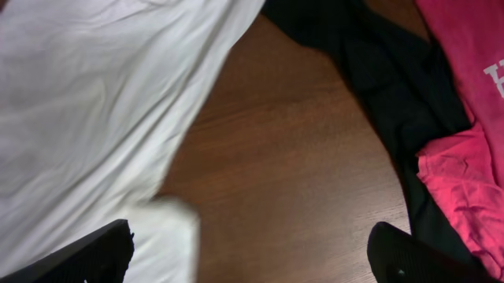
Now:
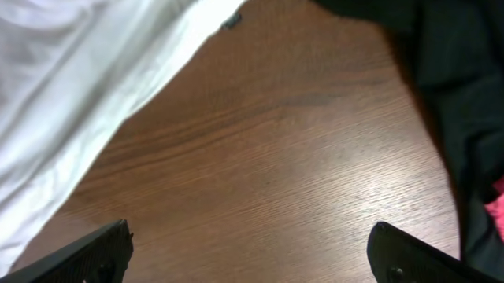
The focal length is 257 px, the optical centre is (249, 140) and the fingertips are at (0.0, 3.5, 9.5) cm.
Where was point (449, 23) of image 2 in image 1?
[365, 53]
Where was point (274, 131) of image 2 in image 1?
[265, 118]
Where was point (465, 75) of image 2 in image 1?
[383, 84]
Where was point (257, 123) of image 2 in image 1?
[254, 112]
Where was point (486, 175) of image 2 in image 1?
[410, 151]
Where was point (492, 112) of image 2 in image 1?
[406, 108]
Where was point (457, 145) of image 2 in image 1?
[389, 132]
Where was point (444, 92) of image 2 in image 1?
[372, 94]
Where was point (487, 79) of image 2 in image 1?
[396, 86]
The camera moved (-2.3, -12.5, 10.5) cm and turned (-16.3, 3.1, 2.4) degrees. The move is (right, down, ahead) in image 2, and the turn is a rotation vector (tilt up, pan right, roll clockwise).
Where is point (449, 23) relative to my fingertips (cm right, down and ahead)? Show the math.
In image 1: (365, 53)
Lens distortion: small
With the camera's turn undone = (365, 53) rotated by (16.3, -3.1, -2.4) degrees = (359, -42)
Shift in x = 359 - 449 = -90 px
Pixels from centre = 359 - 249 = 110 px
Depth = (focal length · move right - pixels from centre · move ahead) / shift = (257 · (-2.3) - 110 · 10.5) / (-90) = (-591.1 - 1155) / (-90) = -1746.1 / (-90) = 19.4 cm
Right of the camera ≈ 15.3 cm
Down from the camera ≈ -9.0 cm
From the fingertips = (right, down, depth) - fingertips = (15.3, -9.0, 19.4) - (0.0, 3.5, 9.5) = (15.3, -12.5, 9.9) cm
Is that point where the fingertips would close? no
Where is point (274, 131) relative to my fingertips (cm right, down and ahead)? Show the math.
In image 1: (265, 118)
Lens distortion: small
With the camera's turn undone = (265, 118) rotated by (16.3, -3.1, -2.4) degrees = (249, 40)
Shift in y = 40 - 131 = -91 px
Pixels from centre = 40 - 140 = -100 px
Depth = (focal length · move down - pixels from centre · move ahead) / shift = (257 · (-12.5) - (-100) · 10.5) / (-91) = (-3212.5 - (-1050)) / (-91) = -2162.5 / (-91) = 23.8 cm
Right of the camera = (x - centre x) · depth / focal length = (274 - 249) · 23.8 / 257 = 2.3 cm
Down from the camera = (y - centre y) · depth / focal length = (131 - 140) · 23.8 / 257 = -0.8 cm
From the fingertips = (right, down, depth) - fingertips = (2.3, -0.8, 23.8) - (0.0, 3.5, 9.5) = (2.3, -4.3, 14.3) cm
Is that point where the fingertips would close? no
